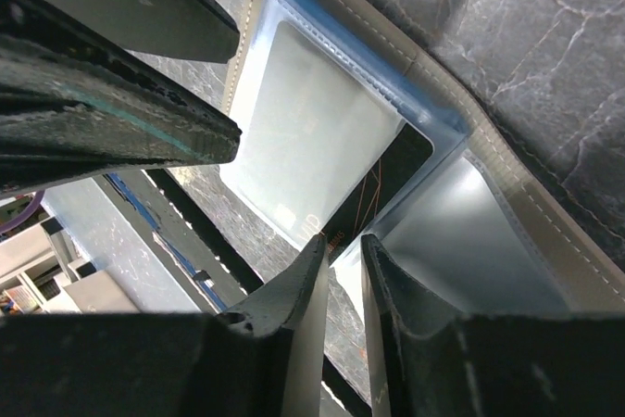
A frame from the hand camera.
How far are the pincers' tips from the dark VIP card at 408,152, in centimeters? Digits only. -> 4.9
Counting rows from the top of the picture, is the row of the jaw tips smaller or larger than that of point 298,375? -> smaller
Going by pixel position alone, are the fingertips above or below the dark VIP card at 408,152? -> below
